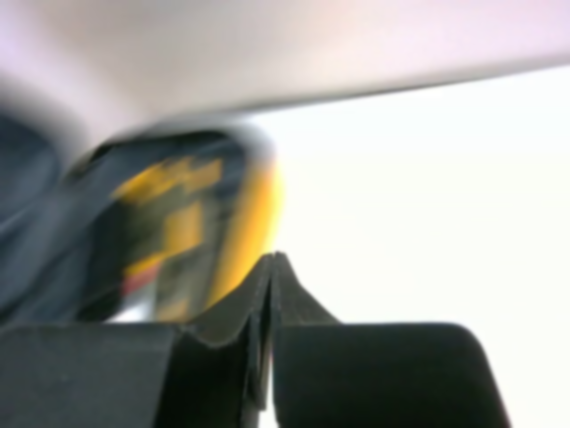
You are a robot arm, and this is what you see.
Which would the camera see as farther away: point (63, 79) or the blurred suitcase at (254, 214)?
Point (63, 79).
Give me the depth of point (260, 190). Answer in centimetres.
~52.6 cm.
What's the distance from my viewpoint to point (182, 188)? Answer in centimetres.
~54.3 cm.
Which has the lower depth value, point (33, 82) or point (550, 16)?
Point (550, 16).
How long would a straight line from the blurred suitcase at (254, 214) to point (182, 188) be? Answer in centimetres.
~13.1 cm.
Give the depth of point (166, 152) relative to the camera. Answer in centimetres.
~59.2 cm.
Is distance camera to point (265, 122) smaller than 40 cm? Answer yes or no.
No.
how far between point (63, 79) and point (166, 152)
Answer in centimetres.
~34.6 cm.
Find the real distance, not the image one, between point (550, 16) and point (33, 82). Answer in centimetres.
~88.3 cm.
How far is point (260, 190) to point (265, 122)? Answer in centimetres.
~20.3 cm.
